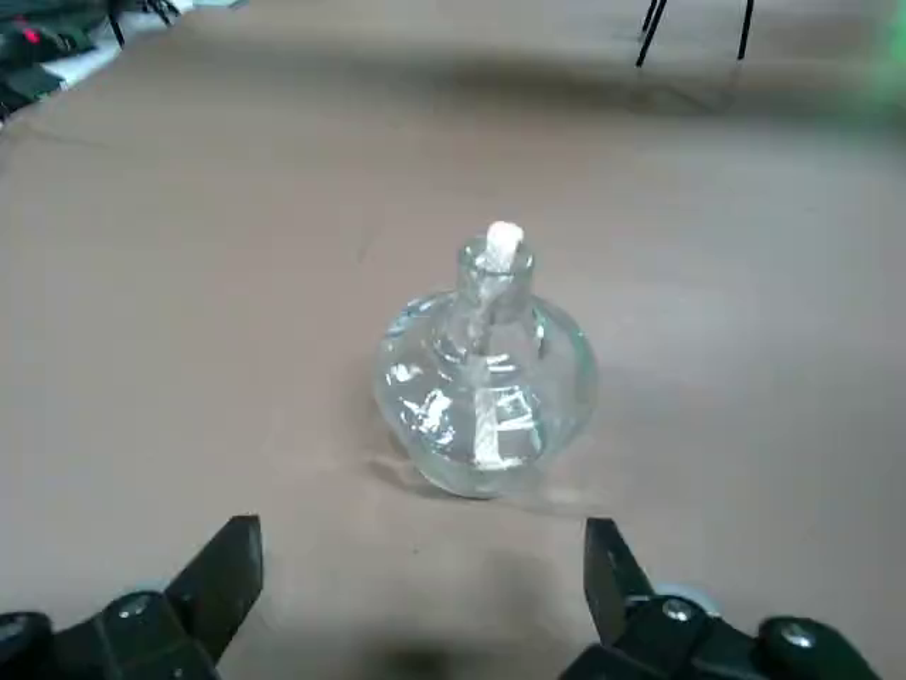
Give the pixel coordinates of the alcohol lamp. -> (487,381)
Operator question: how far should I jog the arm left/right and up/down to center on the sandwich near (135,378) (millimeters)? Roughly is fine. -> No sandwich visible.
